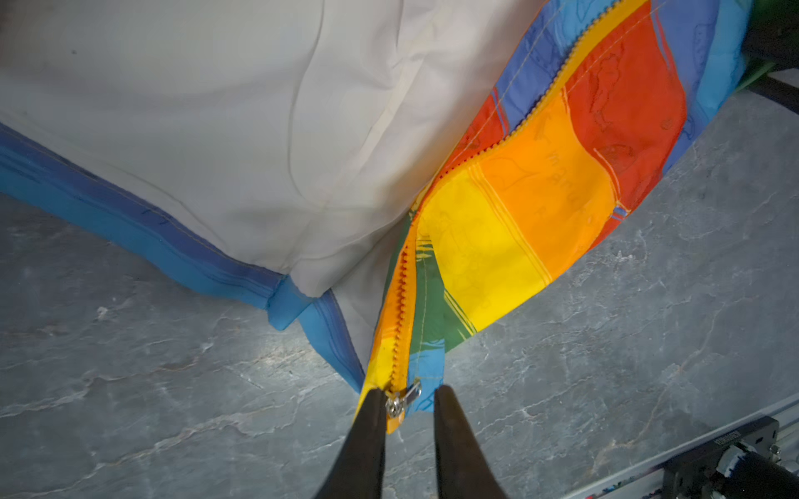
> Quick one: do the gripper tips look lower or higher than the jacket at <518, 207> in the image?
Lower.
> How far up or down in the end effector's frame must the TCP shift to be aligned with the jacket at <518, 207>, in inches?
Up by 1.1 inches.
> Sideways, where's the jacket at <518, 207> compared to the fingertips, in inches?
Right by 3.0 inches.
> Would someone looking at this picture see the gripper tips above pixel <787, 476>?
Yes.
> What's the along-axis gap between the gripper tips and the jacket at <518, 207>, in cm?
About 11.0 centimeters.
